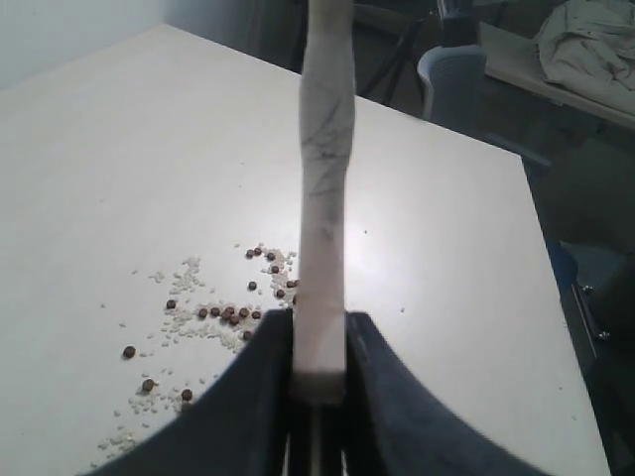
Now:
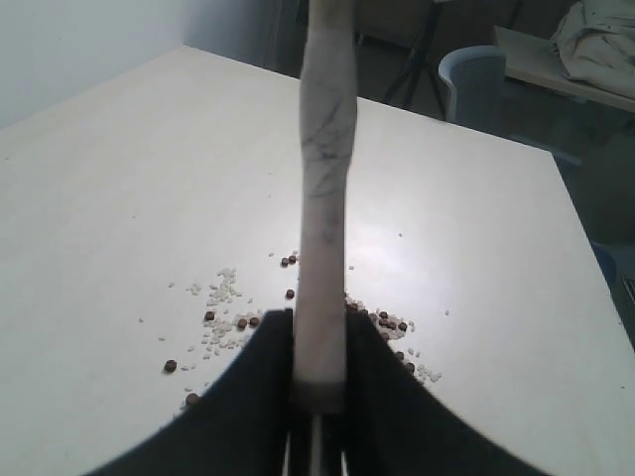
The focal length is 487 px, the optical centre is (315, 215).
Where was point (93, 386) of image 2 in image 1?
[51, 369]
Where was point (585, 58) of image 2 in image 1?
[564, 61]
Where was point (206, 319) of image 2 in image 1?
[168, 308]
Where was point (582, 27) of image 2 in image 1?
[563, 30]
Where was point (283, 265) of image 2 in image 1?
[248, 256]
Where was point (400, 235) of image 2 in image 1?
[365, 232]
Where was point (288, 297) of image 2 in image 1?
[250, 288]
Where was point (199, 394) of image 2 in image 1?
[156, 380]
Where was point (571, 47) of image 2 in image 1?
[550, 49]
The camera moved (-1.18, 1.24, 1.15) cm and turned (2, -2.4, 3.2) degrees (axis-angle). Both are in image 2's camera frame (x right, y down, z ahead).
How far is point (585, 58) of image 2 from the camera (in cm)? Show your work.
Same point in image 1: (564, 61)
Lens distortion: small
With the camera's turn undone = (564, 61) rotated by (-2, 2.4, -3.2) degrees = (579, 62)
Shift in x = 579 - 585 = -6 px, too small to triangulate
Depth by eye: about 136.1 cm
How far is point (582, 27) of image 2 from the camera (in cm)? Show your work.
Same point in image 1: (563, 30)
Lens distortion: small
With the camera's turn undone = (563, 30) rotated by (-2, 2.4, -3.2) degrees = (575, 31)
Shift in x = 575 - 582 = -7 px, too small to triangulate
Depth by eye: about 139.5 cm
